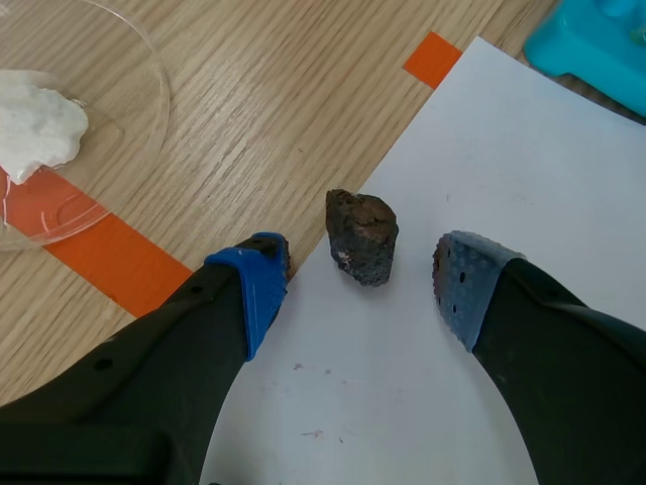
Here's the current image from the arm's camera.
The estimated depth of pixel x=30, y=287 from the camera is 11.6 cm.
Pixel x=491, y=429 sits 11.2 cm from the camera.
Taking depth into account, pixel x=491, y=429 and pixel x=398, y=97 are 10.7 cm apart.
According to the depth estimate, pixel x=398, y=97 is 13.4 cm from the camera.
